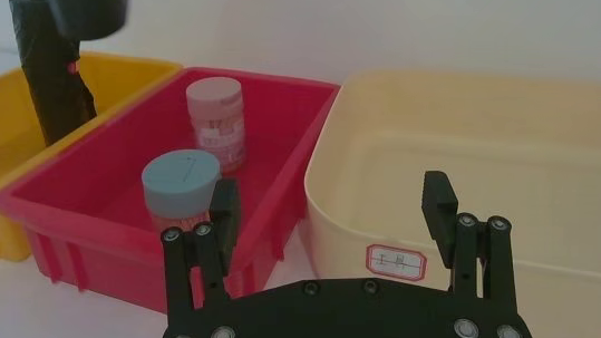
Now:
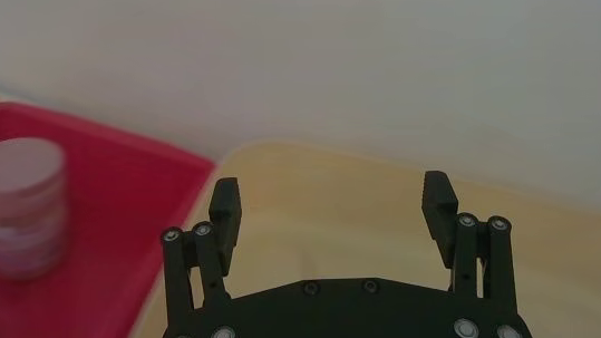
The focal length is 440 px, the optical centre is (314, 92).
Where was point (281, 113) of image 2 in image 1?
[380, 56]
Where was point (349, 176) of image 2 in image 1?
[441, 89]
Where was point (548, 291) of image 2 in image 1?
out of view
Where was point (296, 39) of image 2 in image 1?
out of view
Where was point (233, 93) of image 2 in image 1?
[341, 46]
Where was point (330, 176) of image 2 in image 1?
[426, 91]
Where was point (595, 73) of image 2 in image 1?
out of view
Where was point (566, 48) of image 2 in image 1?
out of view
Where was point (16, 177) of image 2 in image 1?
[217, 94]
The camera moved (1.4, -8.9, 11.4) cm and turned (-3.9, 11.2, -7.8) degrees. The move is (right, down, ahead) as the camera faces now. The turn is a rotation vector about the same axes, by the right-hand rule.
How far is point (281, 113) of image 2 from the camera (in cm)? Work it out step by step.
Match in image 1: (380, 56)
Lens distortion: small
With the camera's turn undone = (380, 56) rotated by (3.9, -11.2, 7.8) degrees = (300, 30)
Shift in y = 30 - 113 = -83 px
Pixels from centre = 30 - 92 = -62 px
Depth = (focal length × move down - pixels from centre × move ahead) / shift = (440 × (-8.9) - (-62) × 11.4) / (-83) = (-3916 - (-706.8)) / (-83) = -3209.2 / (-83) = 38.7 cm
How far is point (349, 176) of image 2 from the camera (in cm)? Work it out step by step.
Match in image 1: (441, 89)
Lens distortion: small
With the camera's turn undone = (441, 89) rotated by (3.9, -11.2, 7.8) degrees = (353, 71)
Shift in y = 71 - 176 = -105 px
Pixels from centre = 71 - 92 = -21 px
Depth = (focal length × move down - pixels from centre × move ahead) / shift = (440 × (-8.9) - (-21) × 11.4) / (-105) = (-3916 - (-239.4)) / (-105) = -3676.6 / (-105) = 35.0 cm
